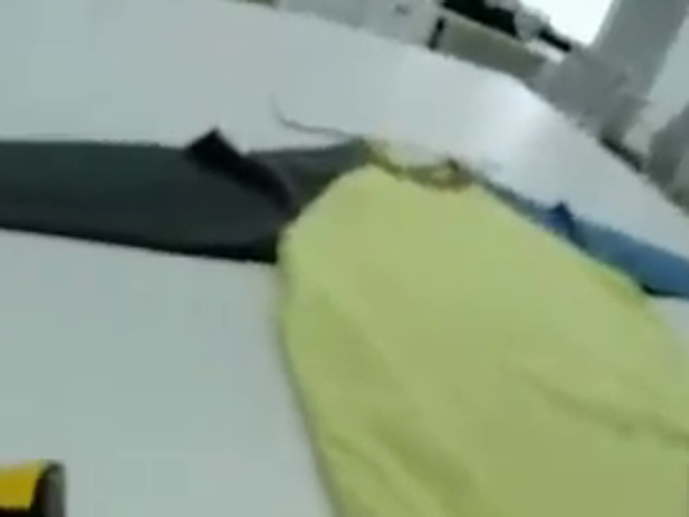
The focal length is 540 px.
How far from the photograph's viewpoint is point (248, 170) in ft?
1.27

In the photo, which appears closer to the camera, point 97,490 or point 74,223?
point 97,490

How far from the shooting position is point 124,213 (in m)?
0.31

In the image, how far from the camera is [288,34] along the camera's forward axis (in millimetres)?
852

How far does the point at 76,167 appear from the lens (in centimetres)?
32.8

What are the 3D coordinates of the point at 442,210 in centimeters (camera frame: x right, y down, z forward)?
(8.5, -4.1, 45.5)

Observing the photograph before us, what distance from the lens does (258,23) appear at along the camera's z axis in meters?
0.85

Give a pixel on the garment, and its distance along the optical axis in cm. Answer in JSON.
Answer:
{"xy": [495, 384], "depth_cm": 29.4}

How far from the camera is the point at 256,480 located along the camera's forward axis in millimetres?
202

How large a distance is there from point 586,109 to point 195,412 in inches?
111.82

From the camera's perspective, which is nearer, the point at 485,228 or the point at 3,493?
the point at 3,493

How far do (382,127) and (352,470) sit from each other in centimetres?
45.5

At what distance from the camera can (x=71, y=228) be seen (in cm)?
27.9

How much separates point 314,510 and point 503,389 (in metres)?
0.14

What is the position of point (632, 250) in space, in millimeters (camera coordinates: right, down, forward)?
(334, -7, 559)

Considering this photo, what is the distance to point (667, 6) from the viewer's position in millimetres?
3428

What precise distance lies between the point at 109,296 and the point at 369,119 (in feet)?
1.38

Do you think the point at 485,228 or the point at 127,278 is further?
the point at 485,228
